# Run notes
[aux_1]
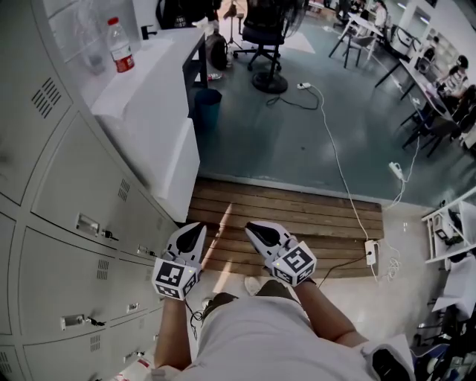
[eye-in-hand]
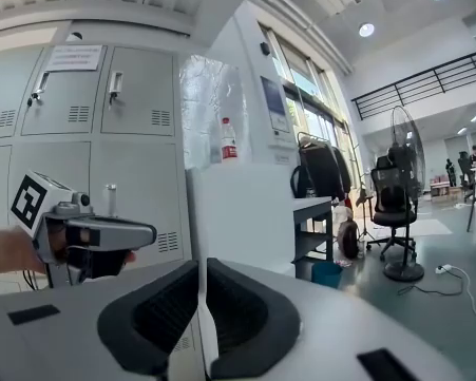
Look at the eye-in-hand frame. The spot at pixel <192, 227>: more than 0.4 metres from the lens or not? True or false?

True.

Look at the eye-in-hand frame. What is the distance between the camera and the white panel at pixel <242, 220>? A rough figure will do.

Maybe 0.61 metres.

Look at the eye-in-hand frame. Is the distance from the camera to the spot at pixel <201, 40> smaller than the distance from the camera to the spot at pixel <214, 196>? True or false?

False.

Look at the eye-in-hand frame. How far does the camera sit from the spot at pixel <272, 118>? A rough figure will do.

The spot at pixel <272, 118> sits about 1.60 metres away.

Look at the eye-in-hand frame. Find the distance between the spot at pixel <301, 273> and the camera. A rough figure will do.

The camera is 1.26 metres from the spot at pixel <301, 273>.

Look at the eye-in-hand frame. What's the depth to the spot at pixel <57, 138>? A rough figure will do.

It's roughly 0.28 metres from the lens.

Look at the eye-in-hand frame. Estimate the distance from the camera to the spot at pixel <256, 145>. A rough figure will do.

Close to 1.40 metres.

